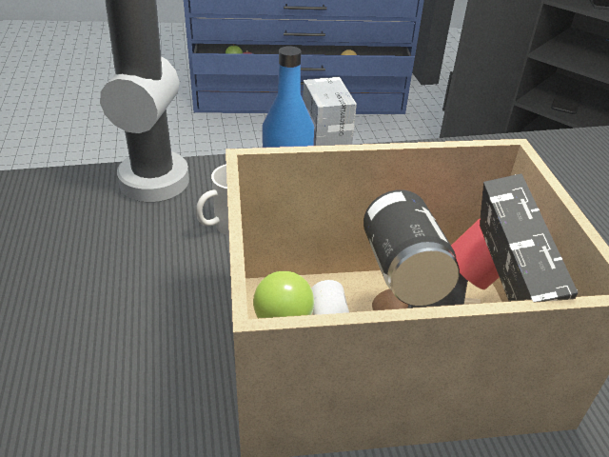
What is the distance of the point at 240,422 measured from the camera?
620 mm

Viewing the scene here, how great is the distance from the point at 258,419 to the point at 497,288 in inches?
17.24

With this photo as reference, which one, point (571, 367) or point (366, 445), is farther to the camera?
point (366, 445)

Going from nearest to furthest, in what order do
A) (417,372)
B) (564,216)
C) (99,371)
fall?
(417,372)
(564,216)
(99,371)

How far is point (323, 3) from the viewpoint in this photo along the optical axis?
2.206 m

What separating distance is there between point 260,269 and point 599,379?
460mm

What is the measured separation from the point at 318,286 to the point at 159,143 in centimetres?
37.8

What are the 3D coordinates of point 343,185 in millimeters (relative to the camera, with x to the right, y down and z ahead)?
(53, -58, 799)

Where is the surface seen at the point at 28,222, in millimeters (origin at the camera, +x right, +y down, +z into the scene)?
(-449, -10, 972)

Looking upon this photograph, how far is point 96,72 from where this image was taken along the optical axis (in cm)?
272.7

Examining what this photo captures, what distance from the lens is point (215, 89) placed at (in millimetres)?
2416

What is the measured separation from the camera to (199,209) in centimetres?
91.6

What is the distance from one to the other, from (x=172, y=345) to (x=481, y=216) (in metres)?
0.427

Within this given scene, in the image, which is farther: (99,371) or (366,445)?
(99,371)

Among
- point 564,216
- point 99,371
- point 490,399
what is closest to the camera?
point 490,399

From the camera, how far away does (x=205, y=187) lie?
3.490 ft

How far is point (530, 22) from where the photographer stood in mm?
1757

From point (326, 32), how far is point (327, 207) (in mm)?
1626

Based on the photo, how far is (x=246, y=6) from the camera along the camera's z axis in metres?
2.198

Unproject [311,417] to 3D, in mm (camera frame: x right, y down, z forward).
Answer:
(8, 199, 630)

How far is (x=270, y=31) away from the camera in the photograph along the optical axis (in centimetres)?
226.4

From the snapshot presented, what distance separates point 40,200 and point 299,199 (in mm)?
490

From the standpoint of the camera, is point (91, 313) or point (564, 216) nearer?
point (564, 216)
